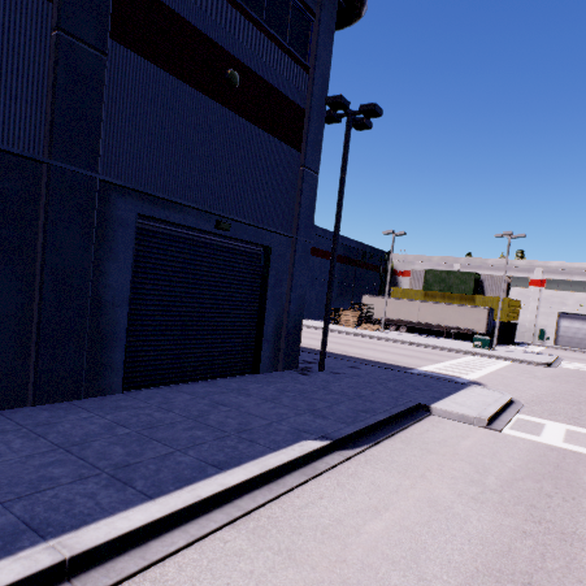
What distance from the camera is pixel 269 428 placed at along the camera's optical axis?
873cm

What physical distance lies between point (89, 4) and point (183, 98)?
8.54ft

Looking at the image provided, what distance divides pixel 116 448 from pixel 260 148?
10.00 metres

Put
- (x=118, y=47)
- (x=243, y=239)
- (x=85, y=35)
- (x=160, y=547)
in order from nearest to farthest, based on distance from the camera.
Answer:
1. (x=160, y=547)
2. (x=85, y=35)
3. (x=118, y=47)
4. (x=243, y=239)

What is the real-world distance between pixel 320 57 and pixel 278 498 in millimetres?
14793

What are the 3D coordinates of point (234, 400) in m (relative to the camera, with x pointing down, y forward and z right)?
(2.80, 10.67, -1.44)

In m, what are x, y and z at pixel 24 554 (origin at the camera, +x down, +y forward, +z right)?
(2.64, 4.30, -2.67)

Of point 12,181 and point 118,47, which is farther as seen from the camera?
point 118,47

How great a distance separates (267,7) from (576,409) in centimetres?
1742

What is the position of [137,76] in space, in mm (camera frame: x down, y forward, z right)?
(-4926, 10536, -3493)

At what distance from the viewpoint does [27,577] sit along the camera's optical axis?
3979 mm

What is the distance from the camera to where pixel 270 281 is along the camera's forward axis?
14713 mm

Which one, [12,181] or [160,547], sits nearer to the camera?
[160,547]

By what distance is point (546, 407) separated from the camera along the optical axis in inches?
562

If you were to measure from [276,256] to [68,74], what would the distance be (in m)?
7.46

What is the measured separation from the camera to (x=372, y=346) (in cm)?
2947

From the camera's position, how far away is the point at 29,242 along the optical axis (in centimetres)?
901

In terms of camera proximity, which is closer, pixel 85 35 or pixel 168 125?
pixel 85 35

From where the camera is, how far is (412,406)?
11638 mm

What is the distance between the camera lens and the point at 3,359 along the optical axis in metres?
8.75

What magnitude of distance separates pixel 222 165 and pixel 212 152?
18.4 inches

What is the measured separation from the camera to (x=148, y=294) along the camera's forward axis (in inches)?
452

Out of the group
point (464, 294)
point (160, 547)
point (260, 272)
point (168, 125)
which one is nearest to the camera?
point (160, 547)
